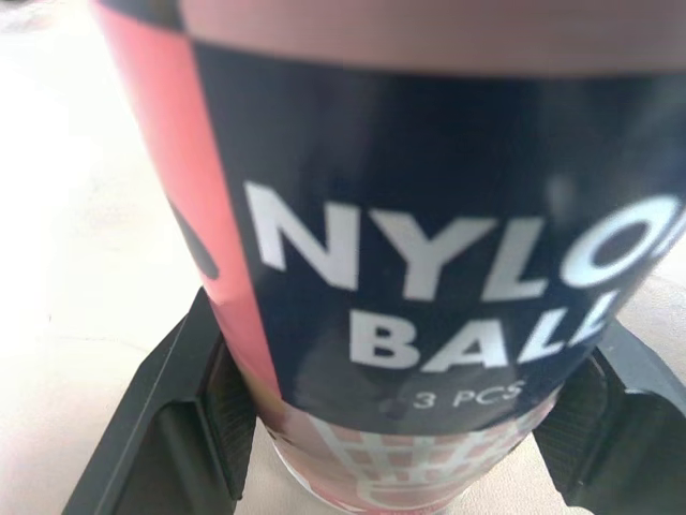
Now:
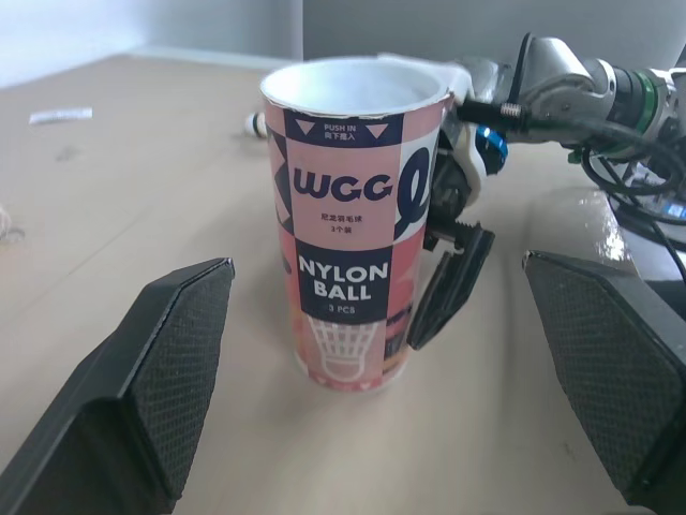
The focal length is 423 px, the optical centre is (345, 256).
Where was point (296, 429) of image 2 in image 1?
out of view
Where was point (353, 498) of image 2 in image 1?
out of view
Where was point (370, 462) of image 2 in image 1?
out of view
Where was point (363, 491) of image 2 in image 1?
out of view
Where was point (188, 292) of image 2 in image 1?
on the gripper
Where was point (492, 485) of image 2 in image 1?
out of view
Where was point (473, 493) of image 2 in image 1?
out of view
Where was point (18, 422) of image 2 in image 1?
out of view
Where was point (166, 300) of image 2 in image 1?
on the gripper
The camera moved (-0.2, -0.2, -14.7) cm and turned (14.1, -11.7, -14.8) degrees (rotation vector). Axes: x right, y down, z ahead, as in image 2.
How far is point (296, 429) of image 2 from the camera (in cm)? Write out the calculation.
Same point in image 1: out of view, so can't triangulate
Estimated depth ~ 20.9 cm
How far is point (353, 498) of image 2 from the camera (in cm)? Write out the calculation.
Same point in image 1: out of view, so can't triangulate
Estimated depth ~ 18.2 cm
